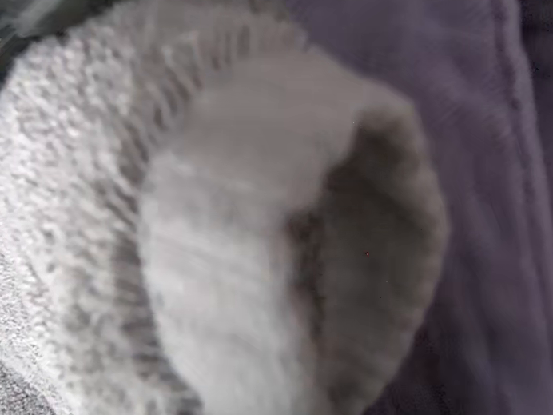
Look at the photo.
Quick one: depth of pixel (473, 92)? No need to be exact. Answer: 104 mm
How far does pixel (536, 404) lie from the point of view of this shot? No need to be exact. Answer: 105 mm
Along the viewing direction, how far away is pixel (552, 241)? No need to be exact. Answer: 102 mm
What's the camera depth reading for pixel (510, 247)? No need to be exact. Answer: 104 mm
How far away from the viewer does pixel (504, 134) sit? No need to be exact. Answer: 102 mm
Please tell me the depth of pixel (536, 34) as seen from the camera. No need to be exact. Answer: 109 mm
